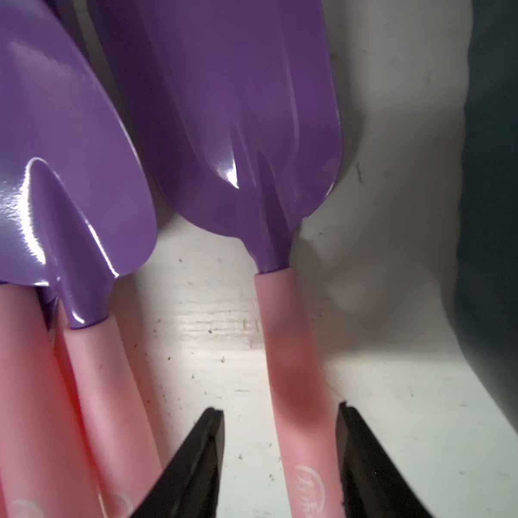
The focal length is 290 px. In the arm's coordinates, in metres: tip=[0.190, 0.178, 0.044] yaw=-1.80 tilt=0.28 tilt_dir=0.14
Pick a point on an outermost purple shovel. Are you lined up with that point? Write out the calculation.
Outermost purple shovel: at (288, 349)
Spot straight below the gripper: (282, 394)
Gap right in the picture ≈ 0.001 m
Gap up in the picture ≈ 0.016 m
Picture right, in the arm's axes = (cos(yaw), sin(yaw)) = (cos(-1.80), sin(-1.80)) = (-0.227, -0.974)
Picture up, in the arm's axes = (-sin(yaw), cos(yaw)) = (0.974, -0.227)
Move = gap right × picture right + gap up × picture up = 0.001 × (-0.227, -0.974) + 0.016 × (0.974, -0.227) = (0.015, -0.005) m
Goal = tip + move = (0.190, 0.178) + (0.015, -0.005) = (0.205, 0.173) m
Distance to move = √(0.015² + (-0.005)²) = 0.016 m
Lined up (within 0.02 m)? 0.016 < 0.02, so yes
